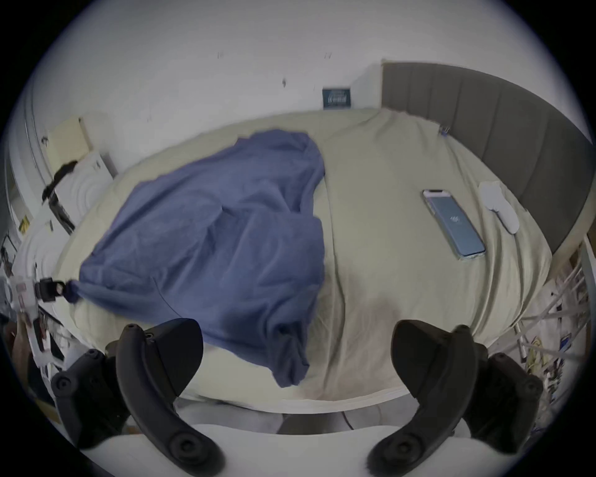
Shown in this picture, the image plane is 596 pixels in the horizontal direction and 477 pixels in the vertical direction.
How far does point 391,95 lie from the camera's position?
2.301 ft

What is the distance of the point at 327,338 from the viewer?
0.512ft

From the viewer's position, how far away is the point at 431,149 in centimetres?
34.3

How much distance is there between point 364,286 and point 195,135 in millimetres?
1166

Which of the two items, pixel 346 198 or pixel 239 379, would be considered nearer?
pixel 239 379

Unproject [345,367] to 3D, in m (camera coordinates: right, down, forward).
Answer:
(0.045, 0.122, 0.135)

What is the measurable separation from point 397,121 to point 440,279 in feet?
2.075

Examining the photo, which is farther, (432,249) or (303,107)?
(303,107)

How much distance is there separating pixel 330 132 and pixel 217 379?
622 millimetres

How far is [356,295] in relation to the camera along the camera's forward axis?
0.176 meters

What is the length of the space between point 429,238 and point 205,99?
45.41 inches

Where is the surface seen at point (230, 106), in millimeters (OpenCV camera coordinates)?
(-396, -777, 794)

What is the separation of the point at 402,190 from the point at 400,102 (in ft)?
2.666

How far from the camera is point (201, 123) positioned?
0.800 metres

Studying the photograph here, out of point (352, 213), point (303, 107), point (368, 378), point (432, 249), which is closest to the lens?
point (368, 378)

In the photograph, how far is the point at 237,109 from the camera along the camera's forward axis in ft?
2.734

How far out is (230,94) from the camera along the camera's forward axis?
2.408ft

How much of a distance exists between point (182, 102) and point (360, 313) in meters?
1.210

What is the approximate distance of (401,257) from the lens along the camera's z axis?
0.635ft

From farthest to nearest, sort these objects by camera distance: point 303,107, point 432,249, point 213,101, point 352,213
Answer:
point 303,107 → point 213,101 → point 352,213 → point 432,249

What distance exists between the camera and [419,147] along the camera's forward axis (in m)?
0.356

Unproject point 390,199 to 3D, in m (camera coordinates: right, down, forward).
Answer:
(0.148, -0.063, 0.255)
